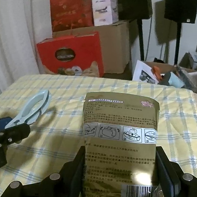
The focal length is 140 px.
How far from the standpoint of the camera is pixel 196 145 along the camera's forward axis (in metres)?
0.171

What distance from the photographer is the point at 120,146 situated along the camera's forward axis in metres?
0.106

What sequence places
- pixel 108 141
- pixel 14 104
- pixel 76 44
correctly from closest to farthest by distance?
pixel 108 141
pixel 14 104
pixel 76 44

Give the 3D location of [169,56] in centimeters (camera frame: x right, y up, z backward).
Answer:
(51.8, 32.6, -94.7)

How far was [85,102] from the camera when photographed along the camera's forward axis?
154mm

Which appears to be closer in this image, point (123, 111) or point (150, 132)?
point (150, 132)

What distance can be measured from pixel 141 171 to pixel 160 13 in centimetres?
103.0

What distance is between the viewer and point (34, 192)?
6.6 cm

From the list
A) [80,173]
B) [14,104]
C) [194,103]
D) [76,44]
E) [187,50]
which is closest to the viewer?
[80,173]

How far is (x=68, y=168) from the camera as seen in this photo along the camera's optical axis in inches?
3.37

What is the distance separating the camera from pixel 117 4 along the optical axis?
69.6 cm

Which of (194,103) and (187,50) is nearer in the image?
(194,103)

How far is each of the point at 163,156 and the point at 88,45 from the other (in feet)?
1.982

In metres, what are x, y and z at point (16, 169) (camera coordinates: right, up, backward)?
(-0.141, -0.111, -0.189)

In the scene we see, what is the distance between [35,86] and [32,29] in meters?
0.389

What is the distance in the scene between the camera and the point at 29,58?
58.3cm

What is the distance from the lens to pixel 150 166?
93 mm

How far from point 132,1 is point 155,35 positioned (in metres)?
0.399

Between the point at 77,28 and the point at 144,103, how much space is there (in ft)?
2.116

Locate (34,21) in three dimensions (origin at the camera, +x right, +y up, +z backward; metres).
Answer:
(-0.347, 0.398, -0.622)

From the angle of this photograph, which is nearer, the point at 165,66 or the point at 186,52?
the point at 165,66

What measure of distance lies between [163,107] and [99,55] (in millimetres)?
507

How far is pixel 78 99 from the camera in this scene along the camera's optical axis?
0.311 m
